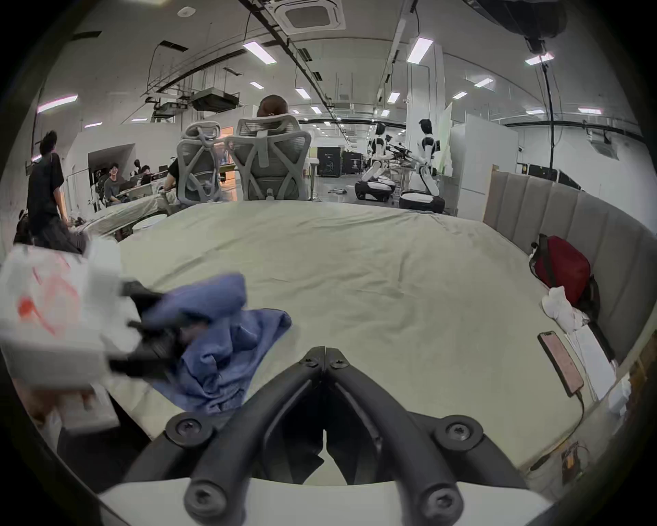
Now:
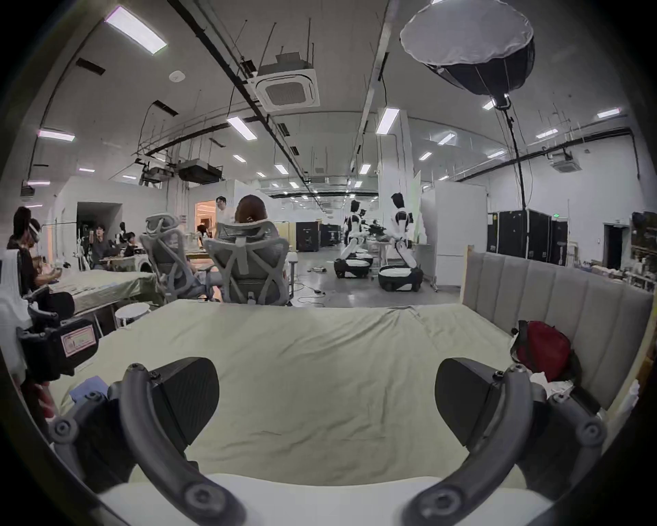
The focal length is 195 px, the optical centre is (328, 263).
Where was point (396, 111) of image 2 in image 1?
[430, 42]
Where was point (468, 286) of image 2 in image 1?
[489, 205]
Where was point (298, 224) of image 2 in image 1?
[319, 149]
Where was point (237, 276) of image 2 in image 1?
[257, 173]
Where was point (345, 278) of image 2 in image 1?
[365, 200]
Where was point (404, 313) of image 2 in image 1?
[424, 215]
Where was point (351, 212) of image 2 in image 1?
[376, 134]
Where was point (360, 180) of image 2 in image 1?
[388, 109]
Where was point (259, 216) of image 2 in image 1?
[281, 112]
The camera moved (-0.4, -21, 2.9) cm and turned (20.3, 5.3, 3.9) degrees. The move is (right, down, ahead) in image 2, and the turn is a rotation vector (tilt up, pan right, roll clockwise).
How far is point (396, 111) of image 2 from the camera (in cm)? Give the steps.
In image 1: (430, 42)
Lens distortion: too large to triangulate
Estimated depth ≈ 294.4 cm
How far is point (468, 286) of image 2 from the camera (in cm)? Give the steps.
In image 1: (489, 205)
Lens distortion: too large to triangulate
Estimated depth ≈ 99.2 cm
